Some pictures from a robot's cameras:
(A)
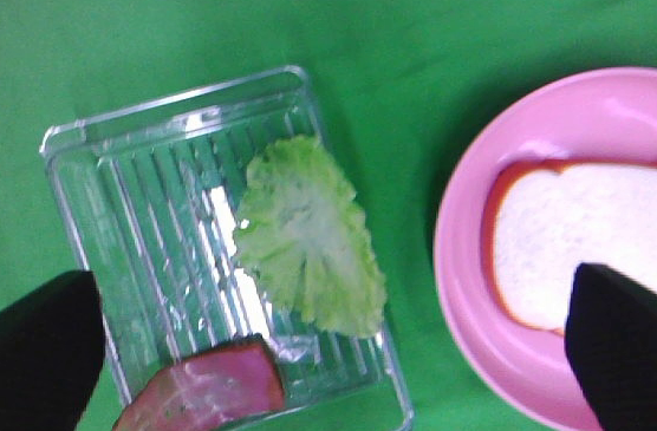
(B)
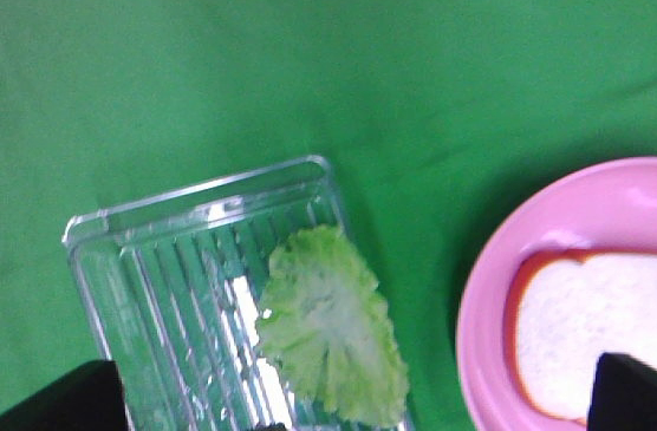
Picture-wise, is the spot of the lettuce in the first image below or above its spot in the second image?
above
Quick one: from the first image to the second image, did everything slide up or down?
down
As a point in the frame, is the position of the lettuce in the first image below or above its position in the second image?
above
